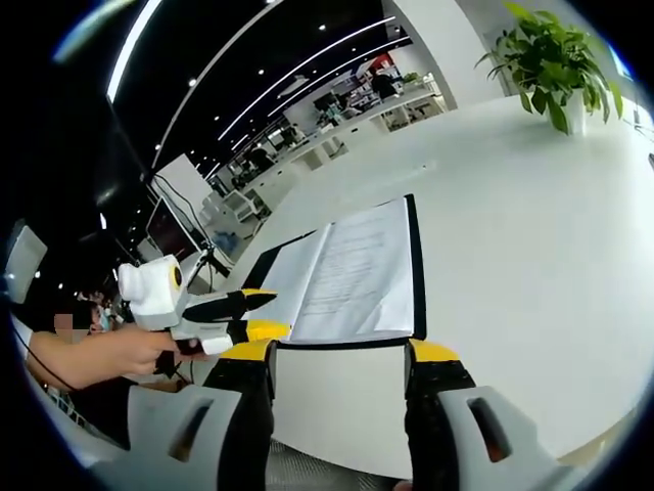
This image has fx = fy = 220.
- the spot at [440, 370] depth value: 71 mm
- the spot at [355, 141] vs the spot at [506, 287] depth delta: 2078 mm
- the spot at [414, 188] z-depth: 444 mm
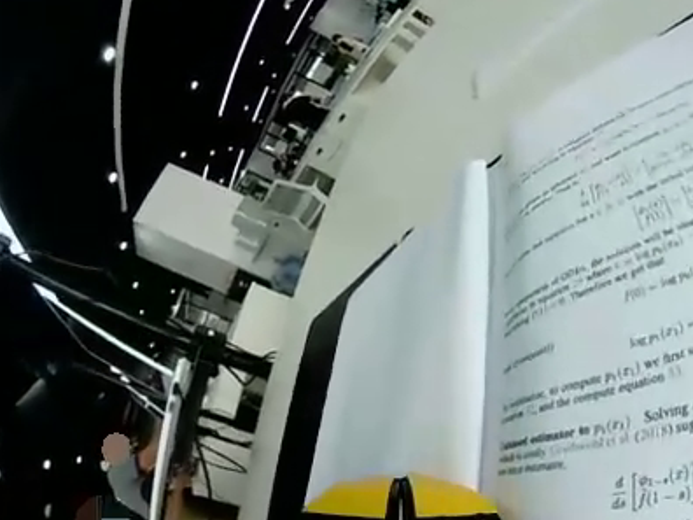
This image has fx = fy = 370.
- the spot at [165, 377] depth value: 446 mm
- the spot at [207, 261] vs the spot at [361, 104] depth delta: 1919 mm
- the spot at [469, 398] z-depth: 112 mm
